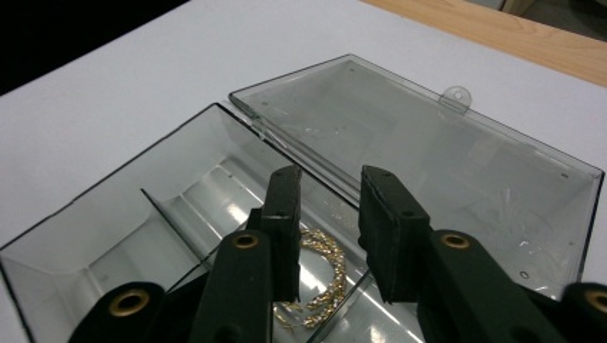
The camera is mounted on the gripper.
What's the camera's distance to the surface at <322, 295> in mm? Format: JSON -> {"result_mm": 150}
Straight-line distance, the surface at <516, 20> to the surface at <490, 62> in mm? Format: JSON -> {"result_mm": 109}
Can you measure the surface at <478, 165> to the surface at <322, 295> in mm? Format: JSON -> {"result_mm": 120}
How far from the surface at <420, 180> is the surface at <166, 252> in mm? Format: JSON -> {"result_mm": 150}
If I'm looking through this camera, how far away is the surface at <166, 252> in mm? Format: JSON -> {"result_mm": 172}
How much distance separates the camera from the surface at <420, 180> in mm? Format: JSON -> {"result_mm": 183}
I wonder if the surface at <516, 20> is further away from the camera than the surface at <478, 165>. Format: JSON -> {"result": true}
